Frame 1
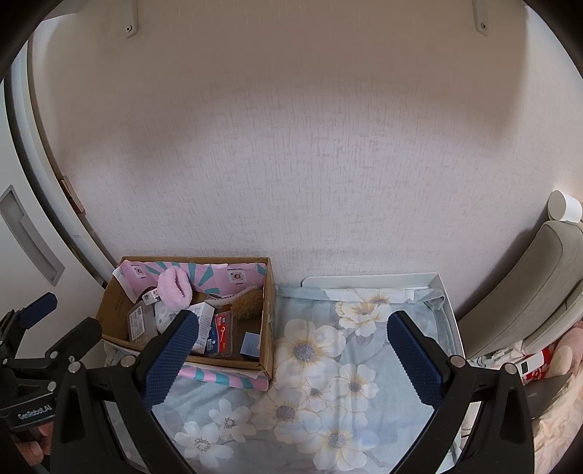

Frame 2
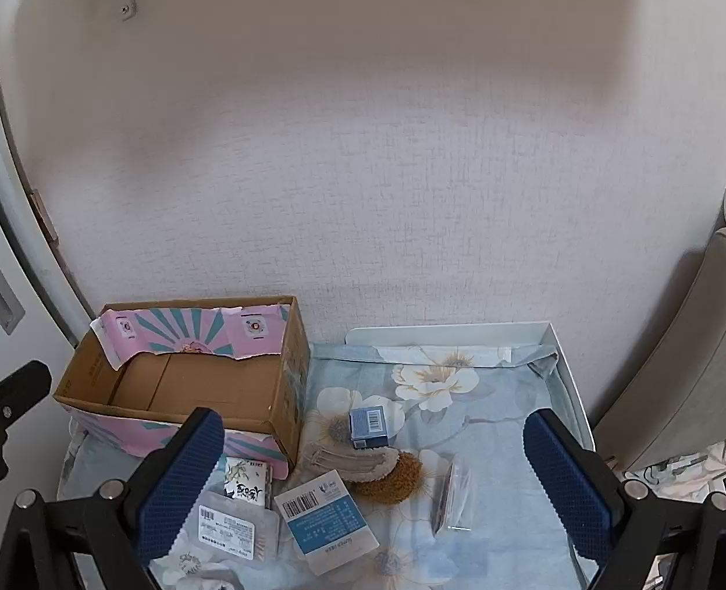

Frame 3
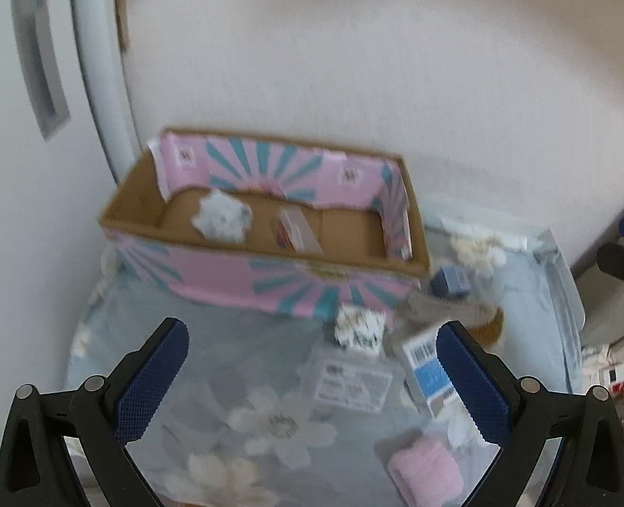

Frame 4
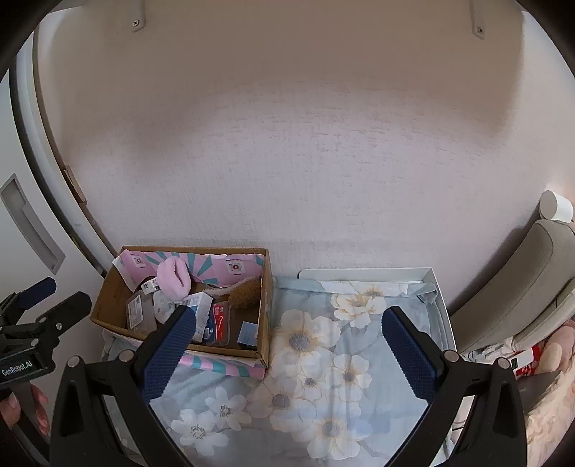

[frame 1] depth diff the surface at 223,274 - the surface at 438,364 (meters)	0.317
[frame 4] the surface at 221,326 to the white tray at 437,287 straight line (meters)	0.382
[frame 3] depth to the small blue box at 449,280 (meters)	0.336
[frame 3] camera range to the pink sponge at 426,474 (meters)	0.232
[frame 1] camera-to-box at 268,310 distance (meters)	0.287
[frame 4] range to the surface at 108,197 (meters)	0.294
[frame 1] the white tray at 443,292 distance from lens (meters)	0.338
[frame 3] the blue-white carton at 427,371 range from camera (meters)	0.284
